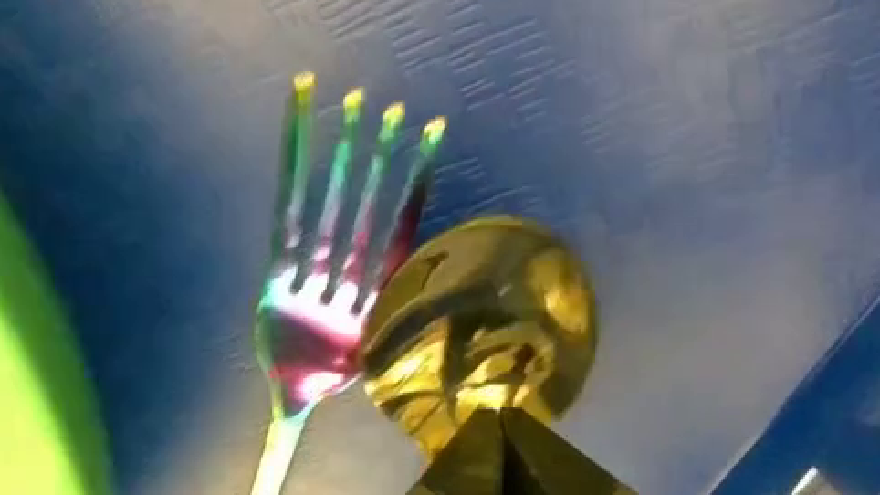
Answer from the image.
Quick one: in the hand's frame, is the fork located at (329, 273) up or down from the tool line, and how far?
Up 27 millimetres
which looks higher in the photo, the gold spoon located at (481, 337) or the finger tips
The gold spoon located at (481, 337)
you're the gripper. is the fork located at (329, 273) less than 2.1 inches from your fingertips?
Yes
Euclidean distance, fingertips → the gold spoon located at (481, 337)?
18 millimetres
